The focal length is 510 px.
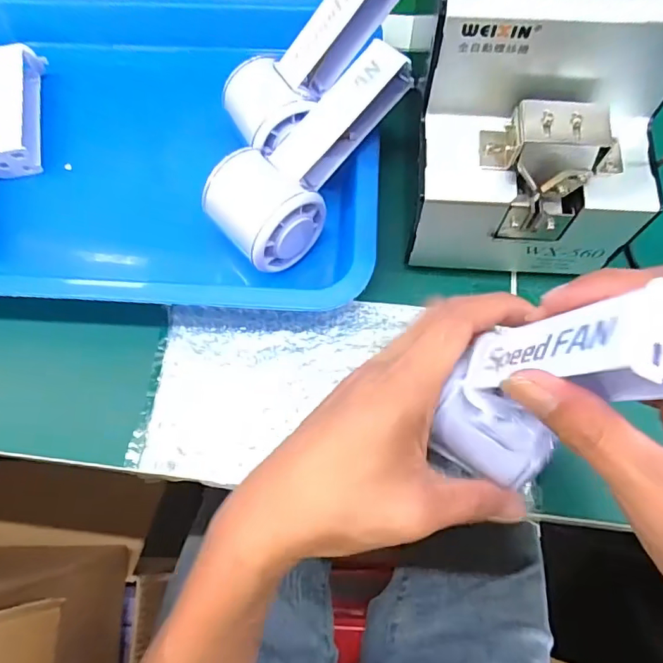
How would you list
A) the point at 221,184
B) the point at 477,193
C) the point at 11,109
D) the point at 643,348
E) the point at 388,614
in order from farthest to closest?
the point at 388,614, the point at 11,109, the point at 221,184, the point at 477,193, the point at 643,348

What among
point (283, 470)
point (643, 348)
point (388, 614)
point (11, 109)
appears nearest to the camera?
point (643, 348)

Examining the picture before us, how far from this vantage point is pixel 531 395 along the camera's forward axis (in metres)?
0.179

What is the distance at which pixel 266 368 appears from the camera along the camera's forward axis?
1.026 ft

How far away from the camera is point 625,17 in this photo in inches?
8.96

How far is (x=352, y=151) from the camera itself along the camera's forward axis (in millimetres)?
328

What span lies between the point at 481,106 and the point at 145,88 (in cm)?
30.7

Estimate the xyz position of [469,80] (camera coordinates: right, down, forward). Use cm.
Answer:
(7.6, -13.8, 28.0)

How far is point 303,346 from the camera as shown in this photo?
1.041ft

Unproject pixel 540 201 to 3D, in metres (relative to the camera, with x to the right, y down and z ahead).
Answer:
(0.111, -0.069, 0.270)

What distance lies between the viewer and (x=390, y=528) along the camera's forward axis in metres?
0.218

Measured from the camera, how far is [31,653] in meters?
0.297

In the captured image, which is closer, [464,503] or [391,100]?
[464,503]

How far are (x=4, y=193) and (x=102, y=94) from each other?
0.125 metres

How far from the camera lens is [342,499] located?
8.48 inches

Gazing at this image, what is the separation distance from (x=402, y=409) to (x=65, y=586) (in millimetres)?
368

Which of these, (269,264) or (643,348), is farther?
(269,264)

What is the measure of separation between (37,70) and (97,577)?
429mm

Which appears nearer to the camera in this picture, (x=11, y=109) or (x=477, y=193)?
(x=477, y=193)

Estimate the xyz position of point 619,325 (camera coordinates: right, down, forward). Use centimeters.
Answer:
(9.0, -0.2, 16.0)

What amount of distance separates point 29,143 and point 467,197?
311 millimetres

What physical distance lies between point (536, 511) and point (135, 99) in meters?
0.440

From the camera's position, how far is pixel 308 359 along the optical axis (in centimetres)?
31.3
